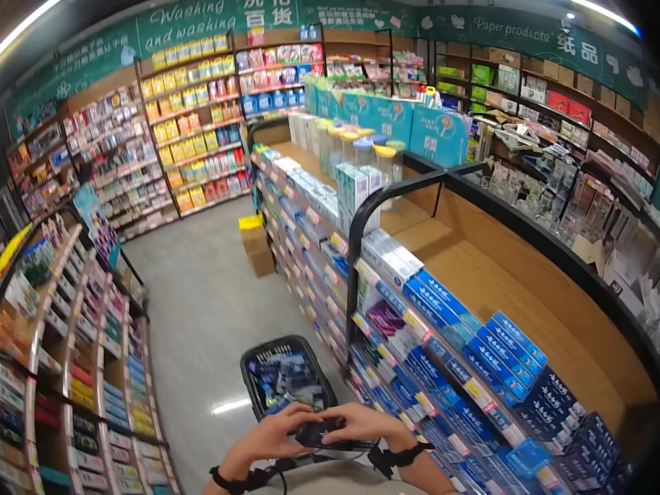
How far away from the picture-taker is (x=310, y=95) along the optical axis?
1.336 metres

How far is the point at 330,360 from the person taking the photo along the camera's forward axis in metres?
1.612

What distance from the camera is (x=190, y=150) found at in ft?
8.030

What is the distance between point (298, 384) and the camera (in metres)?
1.136

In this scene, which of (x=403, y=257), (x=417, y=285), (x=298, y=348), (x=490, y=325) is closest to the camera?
(x=490, y=325)

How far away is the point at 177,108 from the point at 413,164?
258.7 cm

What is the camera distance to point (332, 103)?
1.204 meters

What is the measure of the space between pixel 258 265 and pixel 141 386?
1433 mm

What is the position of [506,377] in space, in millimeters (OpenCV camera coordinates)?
(366, 260, 376)

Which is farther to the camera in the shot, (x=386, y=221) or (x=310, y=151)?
(x=310, y=151)

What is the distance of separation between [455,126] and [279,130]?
114.3 cm

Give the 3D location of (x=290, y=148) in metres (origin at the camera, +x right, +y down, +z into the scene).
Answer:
(-0.251, -0.656, 1.577)

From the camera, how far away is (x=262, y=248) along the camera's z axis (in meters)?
2.093

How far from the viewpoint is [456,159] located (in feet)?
2.626

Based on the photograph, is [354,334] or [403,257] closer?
[403,257]

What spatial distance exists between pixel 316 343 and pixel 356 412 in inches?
53.66

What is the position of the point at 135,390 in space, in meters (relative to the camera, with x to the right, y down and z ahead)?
(-1.250, 0.933, 1.084)

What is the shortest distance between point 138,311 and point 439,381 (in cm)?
223.9

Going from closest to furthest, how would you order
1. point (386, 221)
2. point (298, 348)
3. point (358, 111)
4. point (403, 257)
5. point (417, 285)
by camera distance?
point (417, 285) → point (403, 257) → point (386, 221) → point (358, 111) → point (298, 348)

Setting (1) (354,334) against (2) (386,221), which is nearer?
(2) (386,221)

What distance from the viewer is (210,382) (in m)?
1.847

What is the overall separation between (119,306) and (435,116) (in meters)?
2.210

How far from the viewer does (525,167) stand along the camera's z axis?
1736 millimetres
